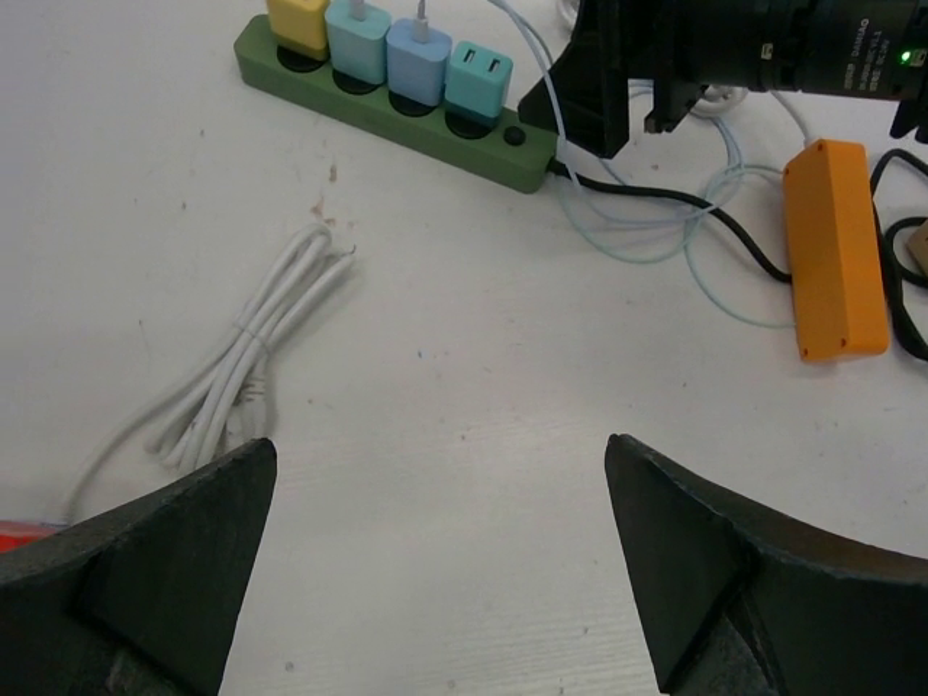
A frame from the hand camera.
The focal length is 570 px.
[request] If the long dark-green power strip at column 500, row 158 were slid straight toward the orange socket strip at column 838, row 300, would it move left or right across the image?
[reply] Right
[request] In a list sorted by increasing x-coordinate, would an object exactly at the image centre come after or before the orange socket strip at column 838, row 300?
[reply] Before
